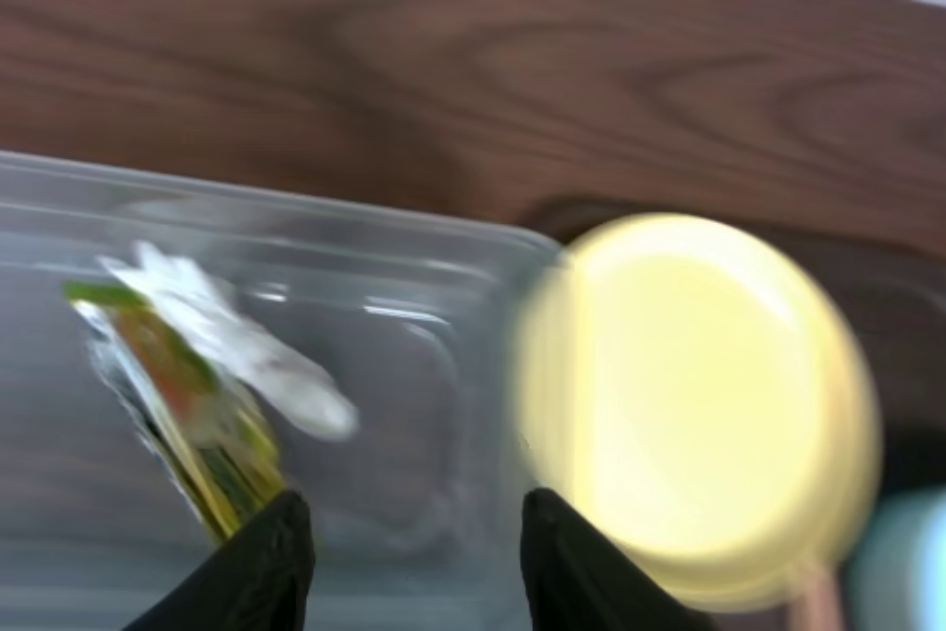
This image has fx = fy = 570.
The dark brown serving tray at pixel (899,290): how far in front of the fingers, along the direction the hand points? Reply in plain English.
Answer:
Estimated 22.3 cm.
is the dark brown serving tray at pixel (899,290) more right than the gripper fingers
Yes or no?
Answer:
Yes
